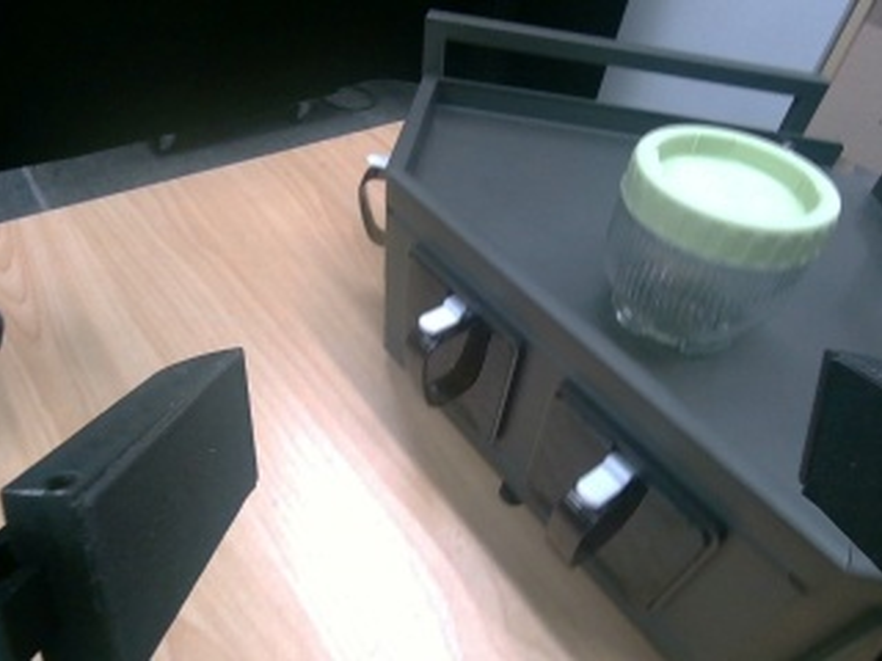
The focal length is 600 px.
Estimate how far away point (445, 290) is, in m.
0.29
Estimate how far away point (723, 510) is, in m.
0.21
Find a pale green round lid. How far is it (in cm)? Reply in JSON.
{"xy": [715, 169], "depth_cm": 24.9}
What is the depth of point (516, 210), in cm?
32.2
